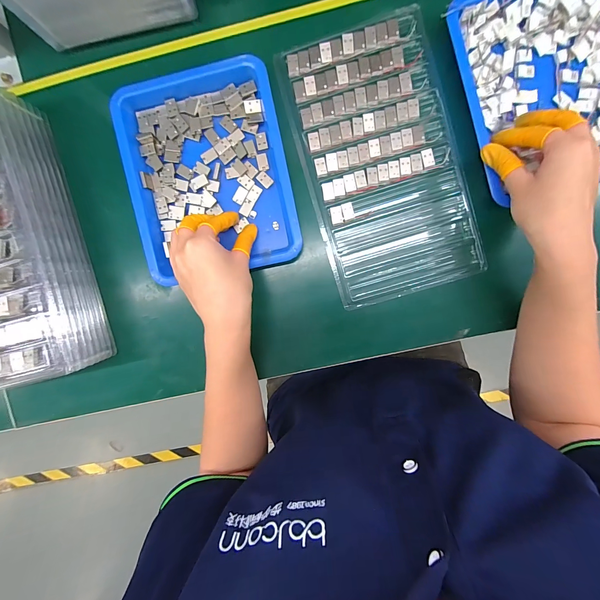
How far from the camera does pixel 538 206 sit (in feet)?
0.813

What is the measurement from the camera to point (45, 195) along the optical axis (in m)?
0.306

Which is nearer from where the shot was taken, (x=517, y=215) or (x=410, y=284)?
(x=517, y=215)

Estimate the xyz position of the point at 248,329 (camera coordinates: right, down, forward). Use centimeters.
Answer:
(-5.1, 2.9, 28.3)

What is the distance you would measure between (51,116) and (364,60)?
0.356 metres

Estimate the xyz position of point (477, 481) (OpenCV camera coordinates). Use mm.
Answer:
(113, 116, 184)

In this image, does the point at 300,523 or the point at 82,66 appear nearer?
the point at 300,523

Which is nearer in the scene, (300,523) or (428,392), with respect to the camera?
(300,523)

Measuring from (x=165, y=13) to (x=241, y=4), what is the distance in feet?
0.277

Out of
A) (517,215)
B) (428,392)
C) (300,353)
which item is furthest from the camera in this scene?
(300,353)

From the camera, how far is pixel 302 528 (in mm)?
186

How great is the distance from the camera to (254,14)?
327 mm

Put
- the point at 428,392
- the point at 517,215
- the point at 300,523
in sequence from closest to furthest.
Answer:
the point at 300,523 → the point at 517,215 → the point at 428,392

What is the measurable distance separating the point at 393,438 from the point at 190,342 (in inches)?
9.73

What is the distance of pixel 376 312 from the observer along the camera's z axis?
0.337m

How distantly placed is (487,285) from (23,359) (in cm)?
51.3

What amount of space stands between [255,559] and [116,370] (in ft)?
0.919

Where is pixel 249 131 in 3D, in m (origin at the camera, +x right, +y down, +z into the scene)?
(-0.056, -0.188, 0.321)

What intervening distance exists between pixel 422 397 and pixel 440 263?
0.149m

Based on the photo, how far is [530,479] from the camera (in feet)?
0.598

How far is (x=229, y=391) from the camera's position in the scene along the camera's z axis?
29.5 centimetres

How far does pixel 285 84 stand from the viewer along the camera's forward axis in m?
0.318

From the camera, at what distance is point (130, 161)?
312mm
